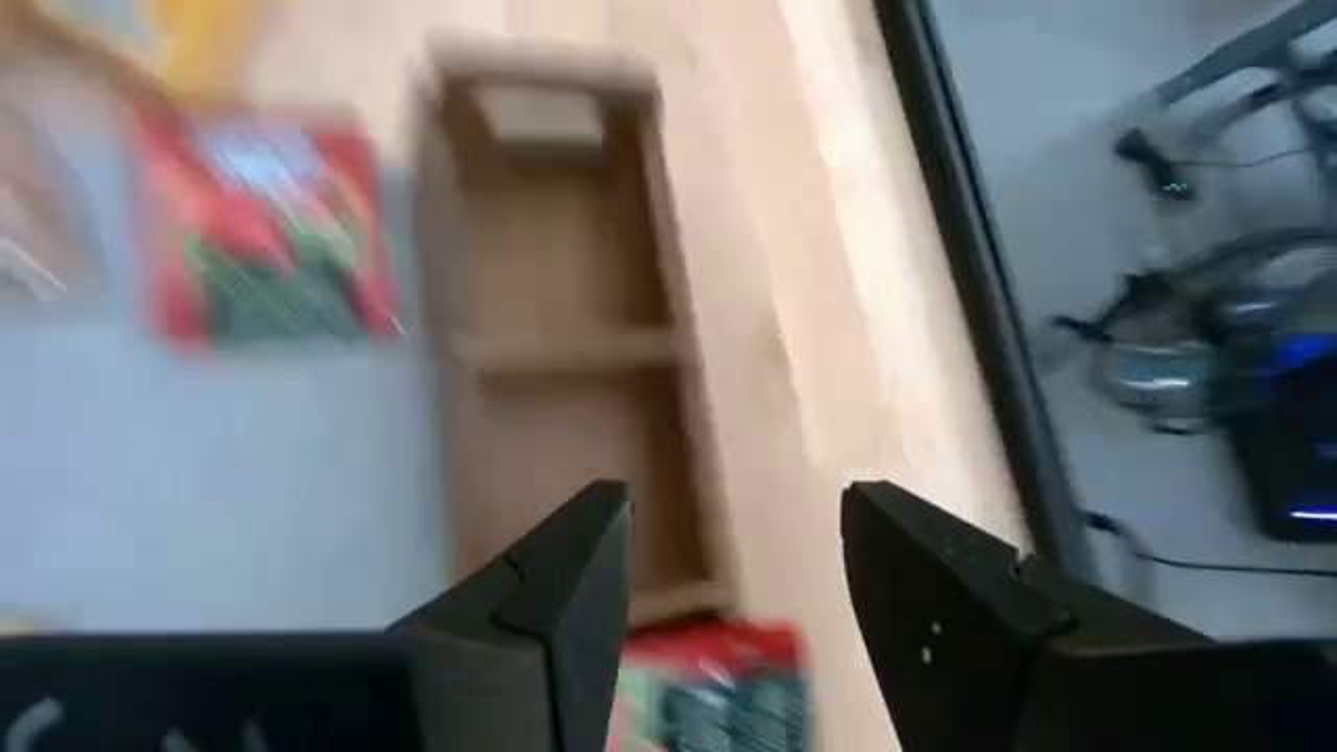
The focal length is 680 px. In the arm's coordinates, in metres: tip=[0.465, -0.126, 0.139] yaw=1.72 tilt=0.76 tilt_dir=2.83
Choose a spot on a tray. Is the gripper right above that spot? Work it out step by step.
Tray: at (556, 358)
Where the gripper would land: (543, 551)
Gap right in the image ~ -0.011 m
Gap up in the image ~ 0.051 m
Image right, in the arm's axes = (cos(yaw), sin(yaw)) = (cos(1.72), sin(1.72)) = (-0.149, 0.989)
Image up, in the arm's axes = (-sin(yaw), cos(yaw)) = (-0.989, -0.149)
Move = gap right * image right + gap up * image up = -0.011 * (-0.149, 0.989) + 0.051 * (-0.989, -0.149) = (-0.049, -0.018) m
Goal = tip + move = (0.465, -0.126) + (-0.049, -0.018) = (0.416, -0.144) m
Distance to move = sqrt((-0.049)**2 + (-0.018)**2) = 0.052 m
Lined up (within 0.02 m)? 0.052 >= 0.02, so no
